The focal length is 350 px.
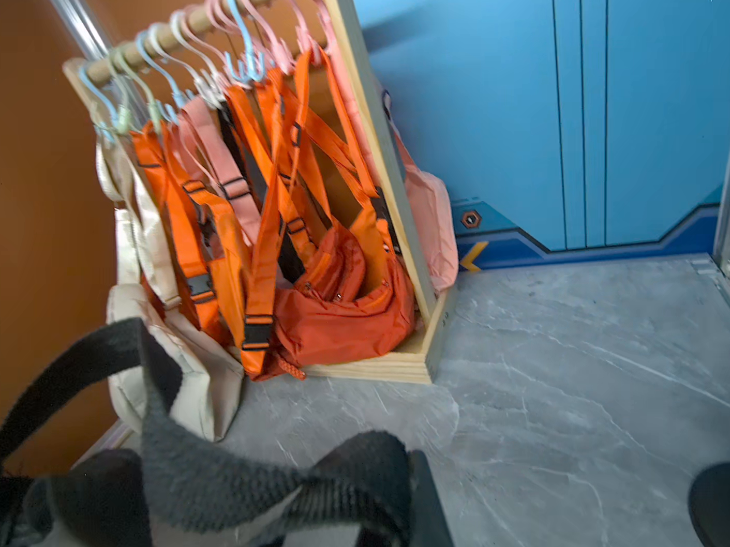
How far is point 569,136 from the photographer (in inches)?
23.17

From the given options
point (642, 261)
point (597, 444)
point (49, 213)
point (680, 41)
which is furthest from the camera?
point (49, 213)

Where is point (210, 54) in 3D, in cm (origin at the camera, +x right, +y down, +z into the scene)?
(-23.4, -31.6, 56.9)

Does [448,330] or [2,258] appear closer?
[448,330]

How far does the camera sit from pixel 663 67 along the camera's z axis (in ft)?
1.60

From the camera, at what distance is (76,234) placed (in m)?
0.81

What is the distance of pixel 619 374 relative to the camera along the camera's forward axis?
455 millimetres

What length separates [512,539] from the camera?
36.1cm

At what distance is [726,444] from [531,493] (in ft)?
0.73

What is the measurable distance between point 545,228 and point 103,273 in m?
0.98

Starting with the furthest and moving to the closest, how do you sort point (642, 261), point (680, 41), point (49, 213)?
point (49, 213), point (642, 261), point (680, 41)

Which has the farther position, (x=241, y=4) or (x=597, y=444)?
(x=241, y=4)

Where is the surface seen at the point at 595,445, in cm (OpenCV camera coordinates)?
(28.5, 19.8, 39.9)

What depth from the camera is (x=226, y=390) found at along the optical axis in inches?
27.40

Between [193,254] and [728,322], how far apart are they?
2.927 feet

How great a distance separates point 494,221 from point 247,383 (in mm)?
607

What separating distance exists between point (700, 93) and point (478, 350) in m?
0.52

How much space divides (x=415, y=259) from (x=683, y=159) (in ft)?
1.60

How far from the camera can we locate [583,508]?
356 mm

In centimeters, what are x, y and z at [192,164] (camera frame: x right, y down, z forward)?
(-29.4, -17.7, 64.3)

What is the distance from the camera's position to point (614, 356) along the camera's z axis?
1.577 ft

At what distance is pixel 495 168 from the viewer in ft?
2.19

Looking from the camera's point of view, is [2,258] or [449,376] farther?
[2,258]
